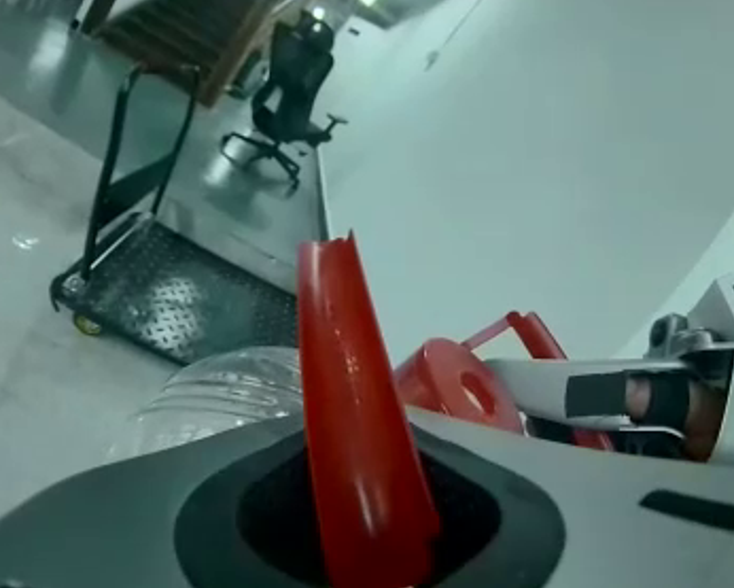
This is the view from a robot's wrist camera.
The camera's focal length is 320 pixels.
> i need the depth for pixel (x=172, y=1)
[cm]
226.5cm
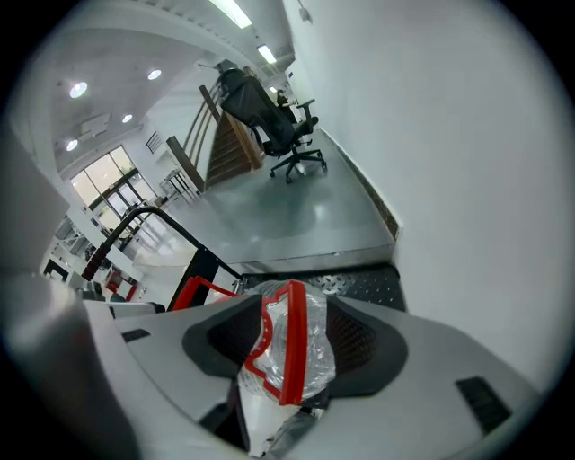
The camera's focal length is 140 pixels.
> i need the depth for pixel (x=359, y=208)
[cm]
72.4cm
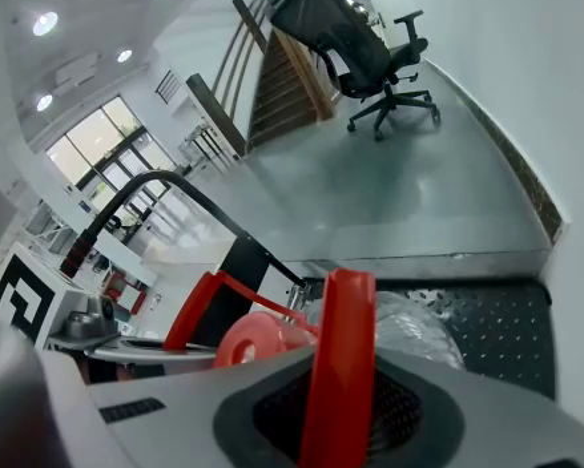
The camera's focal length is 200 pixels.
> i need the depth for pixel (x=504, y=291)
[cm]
35.0cm
